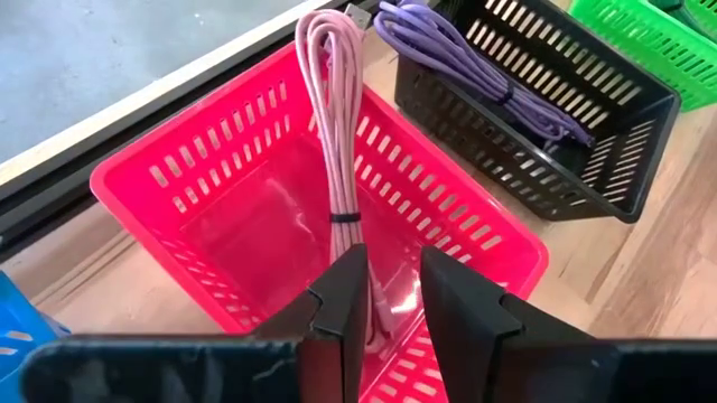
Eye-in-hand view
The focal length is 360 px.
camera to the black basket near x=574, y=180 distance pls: 0.178 meters
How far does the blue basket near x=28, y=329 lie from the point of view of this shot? 0.112 meters
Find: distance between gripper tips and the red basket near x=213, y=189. 0.108 meters
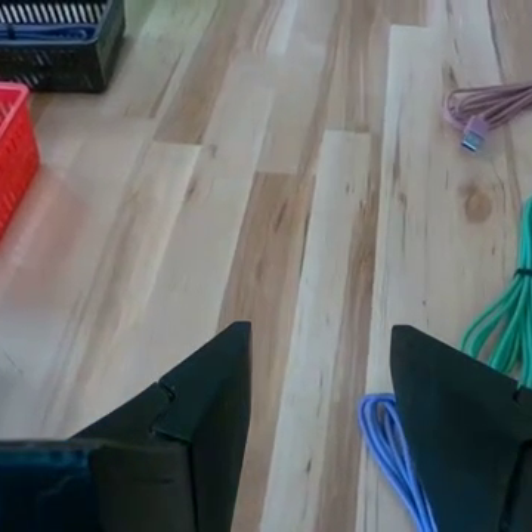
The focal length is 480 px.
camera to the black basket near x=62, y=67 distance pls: 0.363 meters
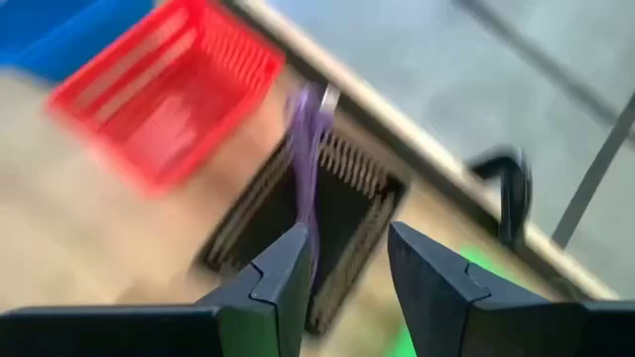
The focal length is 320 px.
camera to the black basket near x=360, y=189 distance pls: 0.298 meters
